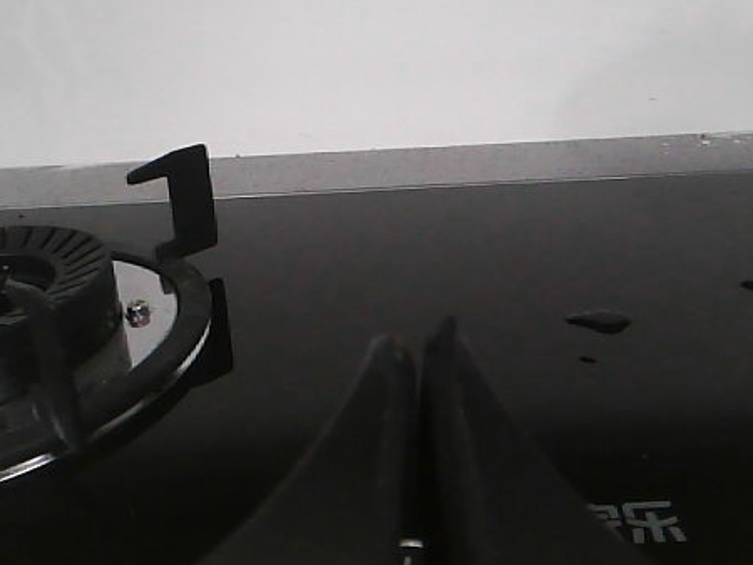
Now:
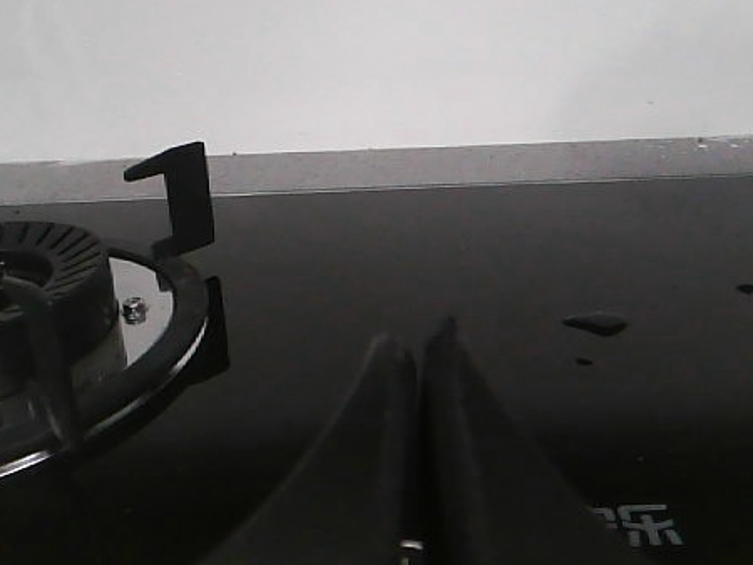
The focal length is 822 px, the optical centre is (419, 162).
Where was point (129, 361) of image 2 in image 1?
[133, 364]
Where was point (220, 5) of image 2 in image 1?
[220, 8]
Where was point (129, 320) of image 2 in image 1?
[133, 322]
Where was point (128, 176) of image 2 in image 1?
[130, 179]
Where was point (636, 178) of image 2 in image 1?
[639, 175]
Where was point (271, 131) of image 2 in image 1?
[274, 132]
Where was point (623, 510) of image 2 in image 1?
[626, 508]
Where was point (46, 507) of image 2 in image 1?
[50, 510]
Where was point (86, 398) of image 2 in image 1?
[89, 401]
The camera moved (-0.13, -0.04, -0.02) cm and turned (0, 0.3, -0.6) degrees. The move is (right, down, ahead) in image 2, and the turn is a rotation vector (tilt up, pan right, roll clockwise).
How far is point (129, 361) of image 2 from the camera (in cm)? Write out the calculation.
In image 1: (133, 364)
Lens distortion: small
Without the rotation = (133, 364) rotated by (0, -0.3, 0.6) degrees = (126, 361)
Shift in x = 126 - 129 = -3 px, too small to triangulate
Depth ~ 30.8 cm
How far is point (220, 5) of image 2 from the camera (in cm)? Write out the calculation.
In image 1: (220, 8)
Lens distortion: small
Without the rotation = (220, 8) rotated by (0, -0.3, 0.6) degrees = (217, 6)
Shift in x = 217 - 220 = -3 px, too small to triangulate
Depth ~ 54.2 cm
